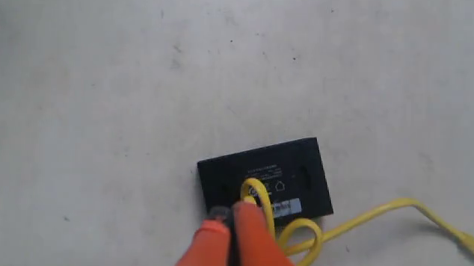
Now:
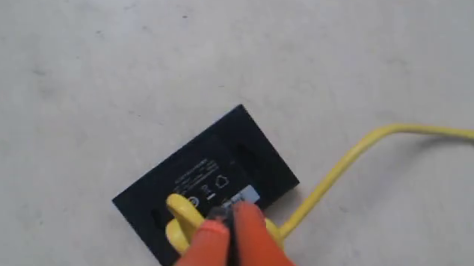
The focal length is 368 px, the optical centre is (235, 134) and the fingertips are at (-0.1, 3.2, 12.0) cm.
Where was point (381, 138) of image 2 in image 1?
[404, 206]
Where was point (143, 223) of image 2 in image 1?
[212, 191]
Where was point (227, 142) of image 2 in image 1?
[295, 160]
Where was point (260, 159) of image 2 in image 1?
[313, 183]
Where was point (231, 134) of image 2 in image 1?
[300, 156]
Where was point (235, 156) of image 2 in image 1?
[296, 172]
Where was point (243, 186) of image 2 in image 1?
[293, 197]
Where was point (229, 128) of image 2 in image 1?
[300, 151]
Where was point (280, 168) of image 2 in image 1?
[324, 197]
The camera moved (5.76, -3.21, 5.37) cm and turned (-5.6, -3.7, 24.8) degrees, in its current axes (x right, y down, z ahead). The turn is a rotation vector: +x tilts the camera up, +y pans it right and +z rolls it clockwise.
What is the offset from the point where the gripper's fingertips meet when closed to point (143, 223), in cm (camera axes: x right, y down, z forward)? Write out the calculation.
In image 1: (212, 191)
Lens distortion: small
Corrected for the turn = (212, 191) rotated by (5.6, 3.7, -24.8) degrees = (253, 155)
Shift in x = 253 − 143 = 110 px
Pixels from centre = 253 − 235 = 18 px
Depth = (focal length × move right − pixels from centre × move ahead) / shift = (368 × 5.76 − 18 × 5.37) / 110 = (2119.68 − 96.66) / 110 = 2023.02 / 110 = 18.4 cm
Right of the camera = (x − centre x) × depth / focal length = (143 − 235) × 18.4 / 368 = -4.6 cm
Down from the camera = (y − centre y) × depth / focal length = (223 − 134) × 18.4 / 368 = 4.5 cm
Offset = (right, down, depth) − fingertips = (-4.6, 4.5, 18.4) − (-0.1, 3.2, 12.0) = (-4.5, 1.3, 6.4) cm
Between the fingers? no
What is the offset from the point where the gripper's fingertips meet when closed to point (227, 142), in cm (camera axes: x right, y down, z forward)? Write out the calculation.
In image 1: (295, 160)
Lens distortion: small
Corrected for the turn = (295, 160) rotated by (5.6, 3.7, -24.8) degrees = (317, 92)
Shift in x = 317 − 227 = 90 px
Pixels from centre = 317 − 235 = 82 px
Depth = (focal length × move right − pixels from centre × move ahead) / shift = (368 × 5.76 − 82 × 5.37) / 90 = (2119.68 − 440.34) / 90 = 1679.34 / 90 = 18.7 cm
Right of the camera = (x − centre x) × depth / focal length = (227 − 235) × 18.7 / 368 = -0.4 cm
Down from the camera = (y − centre y) × depth / focal length = (142 − 134) × 18.7 / 368 = 0.4 cm
Offset = (right, down, depth) − fingertips = (-0.4, 0.4, 18.7) − (-0.1, 3.2, 12.0) = (-0.3, -2.8, 6.7) cm
Between the fingers? no
